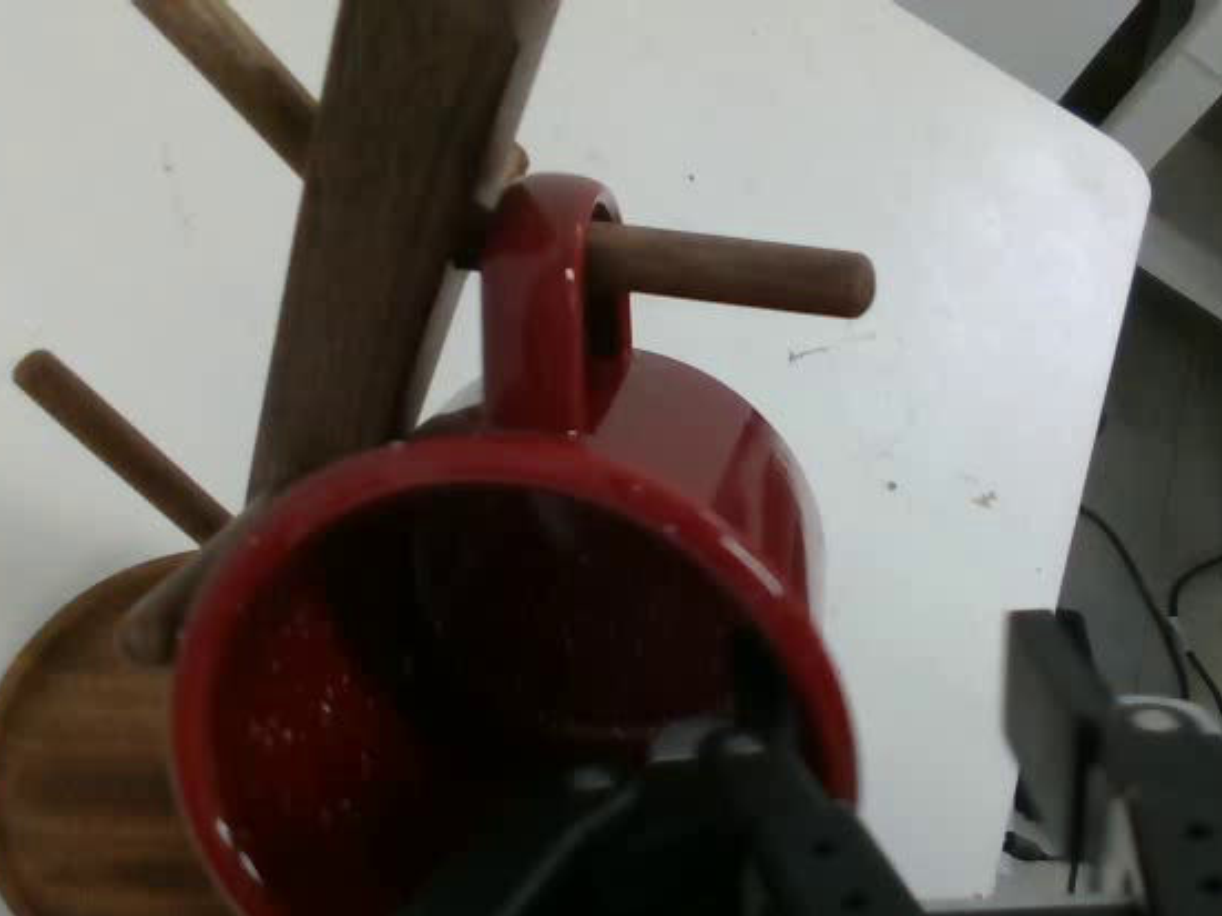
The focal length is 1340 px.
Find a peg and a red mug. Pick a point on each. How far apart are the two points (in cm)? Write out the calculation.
Peg: at (726, 267), depth: about 19.2 cm
Red mug: at (504, 668), depth: about 25.3 cm
Gap across the image: about 7.5 cm
Depth gap = 25.3 - 19.2 = 6.1 cm
Straight-line distance = sqrt(gap across the image^2 + depth gap^2) = sqrt(7.5^2 + 6.1^2) = 9.7 cm
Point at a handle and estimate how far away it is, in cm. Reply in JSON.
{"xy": [553, 300], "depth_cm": 18.3}
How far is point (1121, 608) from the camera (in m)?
1.377
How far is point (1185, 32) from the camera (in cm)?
117.8
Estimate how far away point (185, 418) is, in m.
0.453
